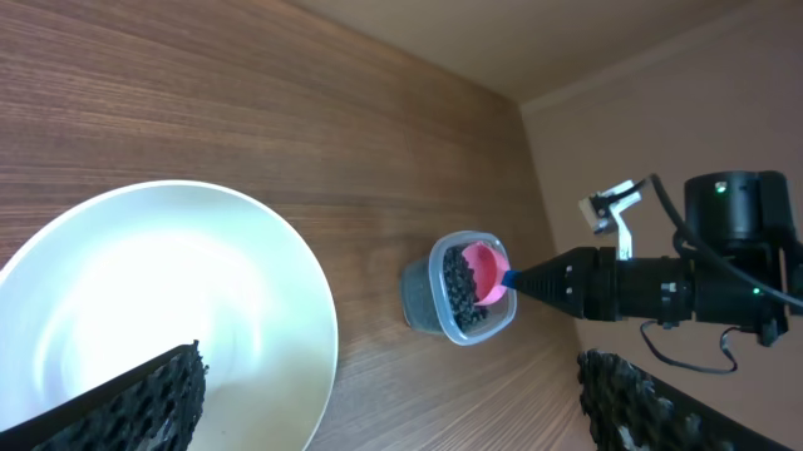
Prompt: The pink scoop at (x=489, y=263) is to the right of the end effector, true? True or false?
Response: True

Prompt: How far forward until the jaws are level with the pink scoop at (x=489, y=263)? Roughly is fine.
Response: 34 cm

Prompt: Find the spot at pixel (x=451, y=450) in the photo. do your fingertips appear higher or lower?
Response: Higher

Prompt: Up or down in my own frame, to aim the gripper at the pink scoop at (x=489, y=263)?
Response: Down

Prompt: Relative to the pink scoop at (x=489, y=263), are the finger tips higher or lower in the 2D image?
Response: Lower

